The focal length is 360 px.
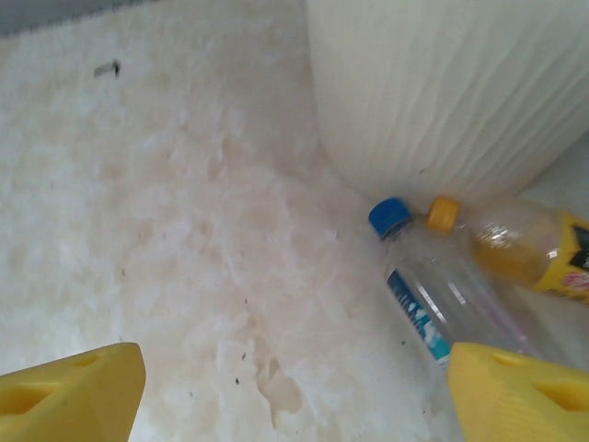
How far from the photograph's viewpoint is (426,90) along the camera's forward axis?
0.20m

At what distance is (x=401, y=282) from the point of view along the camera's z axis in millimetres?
249

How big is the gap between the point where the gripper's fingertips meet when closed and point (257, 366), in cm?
18.9

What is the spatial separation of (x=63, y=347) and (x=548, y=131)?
0.38 m

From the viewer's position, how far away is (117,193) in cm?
34.3

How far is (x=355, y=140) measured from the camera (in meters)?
0.28

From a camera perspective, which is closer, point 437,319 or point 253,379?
point 437,319

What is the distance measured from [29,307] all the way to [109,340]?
0.258ft

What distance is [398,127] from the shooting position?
0.24m

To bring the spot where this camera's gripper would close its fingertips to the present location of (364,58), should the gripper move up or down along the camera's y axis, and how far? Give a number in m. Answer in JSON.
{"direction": "up", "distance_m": 0.132}

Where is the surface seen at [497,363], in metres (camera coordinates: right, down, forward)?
(0.044, 0.030, 0.078)

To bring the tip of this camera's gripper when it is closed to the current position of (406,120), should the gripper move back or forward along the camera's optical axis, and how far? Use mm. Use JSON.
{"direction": "forward", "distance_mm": 135}

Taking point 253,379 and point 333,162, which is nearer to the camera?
point 253,379

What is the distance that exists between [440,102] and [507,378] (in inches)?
6.79

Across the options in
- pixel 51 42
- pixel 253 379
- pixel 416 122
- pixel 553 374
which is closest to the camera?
pixel 553 374

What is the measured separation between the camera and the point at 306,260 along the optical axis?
30.4 centimetres

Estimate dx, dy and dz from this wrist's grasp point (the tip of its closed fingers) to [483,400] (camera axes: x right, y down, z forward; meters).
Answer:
(0.040, 0.003, -0.015)

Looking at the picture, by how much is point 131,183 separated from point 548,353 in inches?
14.89

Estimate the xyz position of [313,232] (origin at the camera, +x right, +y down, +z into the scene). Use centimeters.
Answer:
(1.6, 0.7, 31.5)

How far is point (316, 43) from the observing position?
0.25 meters

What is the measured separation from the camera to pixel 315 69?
281 mm

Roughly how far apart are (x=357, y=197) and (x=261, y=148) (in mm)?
107

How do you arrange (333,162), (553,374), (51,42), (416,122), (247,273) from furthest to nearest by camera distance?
(51,42) → (333,162) → (247,273) → (416,122) → (553,374)

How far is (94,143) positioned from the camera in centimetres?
37.3

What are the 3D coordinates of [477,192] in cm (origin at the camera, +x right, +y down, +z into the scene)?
(14.6, -2.6, 28.8)

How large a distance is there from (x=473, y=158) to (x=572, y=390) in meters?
0.20

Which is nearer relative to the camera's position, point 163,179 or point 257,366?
point 257,366
